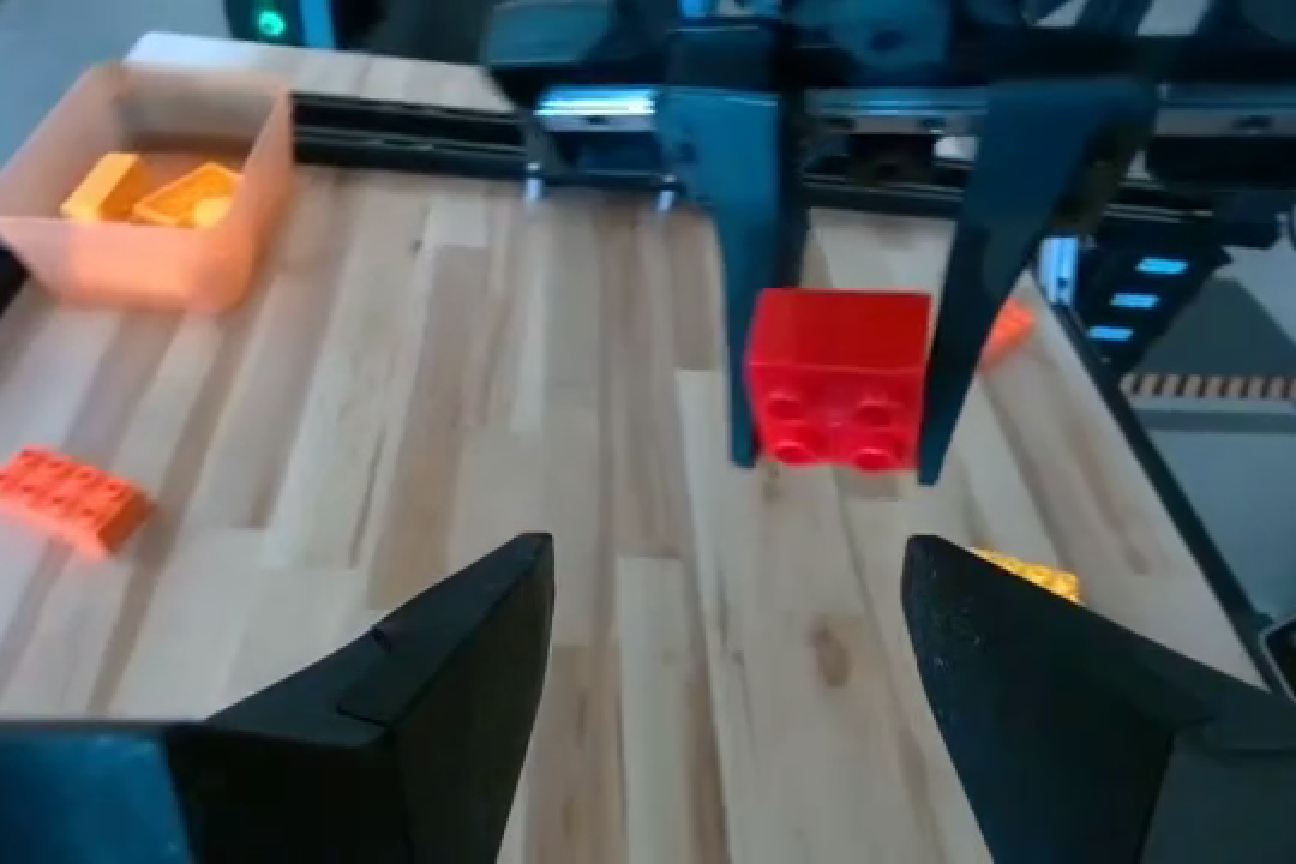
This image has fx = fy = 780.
If pixels are streamed from the bottom row upward, does the orange block at 82,505 arrive after the red block at 841,339?
A) no B) yes
A
If the image were flipped left-to-right, on which side of the orange block at 82,505 would the red block at 841,339 be, right or left?
A) left B) right
A
Which direction, as seen by the camera, would carry the red block at 841,339 toward the orange block at 82,505 rather than away from it: right or left?
A) right B) left
B
Which of the red block at 841,339 or the orange block at 82,505 has the larger y coordinate if y increases upward in the image?
A) the orange block B) the red block
B
